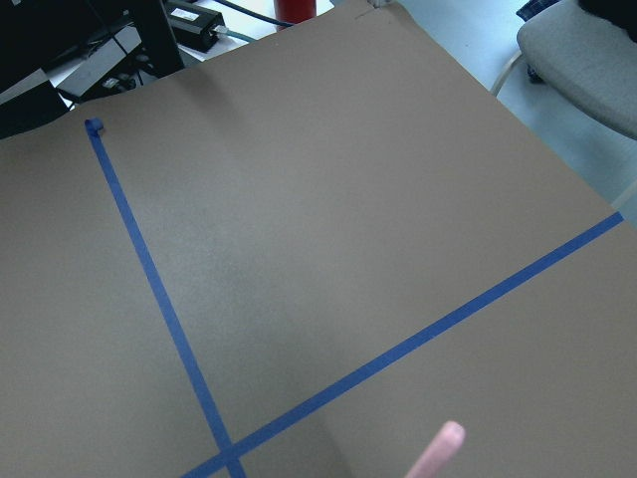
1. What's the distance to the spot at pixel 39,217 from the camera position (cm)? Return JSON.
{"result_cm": 44.4}
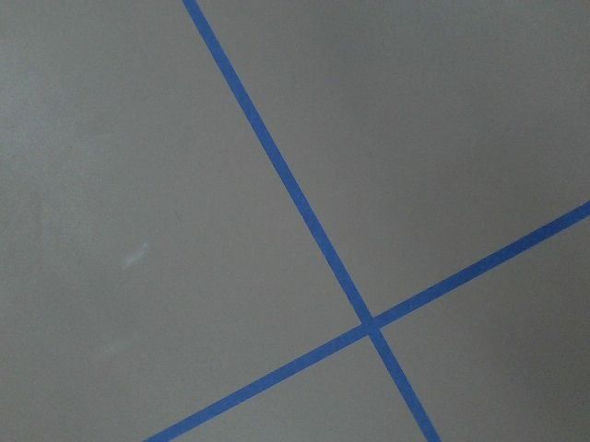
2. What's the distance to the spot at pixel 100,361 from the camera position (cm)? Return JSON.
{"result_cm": 36.2}
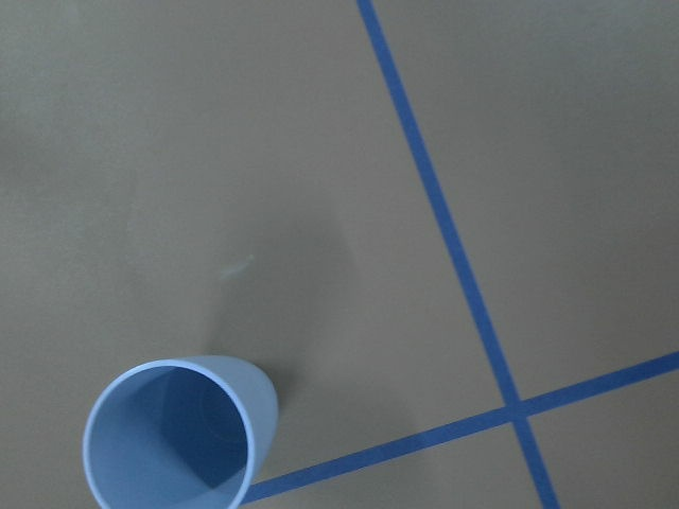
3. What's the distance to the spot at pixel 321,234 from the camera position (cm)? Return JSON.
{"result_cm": 33.5}
